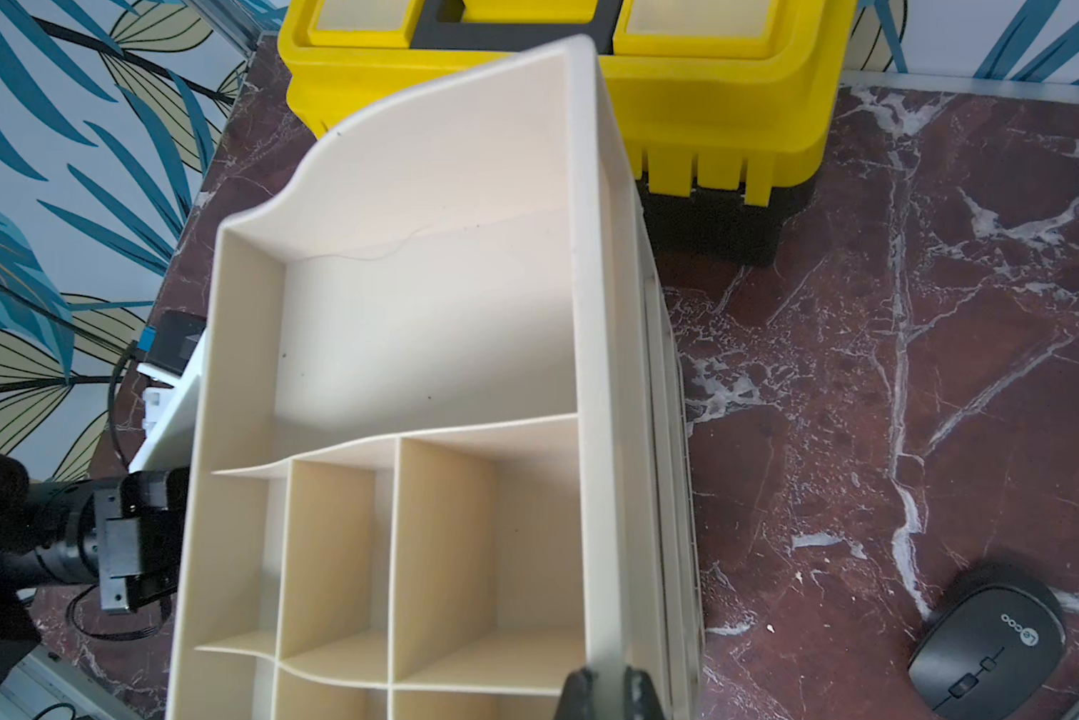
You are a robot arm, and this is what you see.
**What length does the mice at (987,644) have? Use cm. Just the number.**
10.1

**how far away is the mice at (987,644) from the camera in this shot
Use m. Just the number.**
0.292

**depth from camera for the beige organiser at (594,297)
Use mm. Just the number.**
100

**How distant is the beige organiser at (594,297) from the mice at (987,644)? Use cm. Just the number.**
33.8

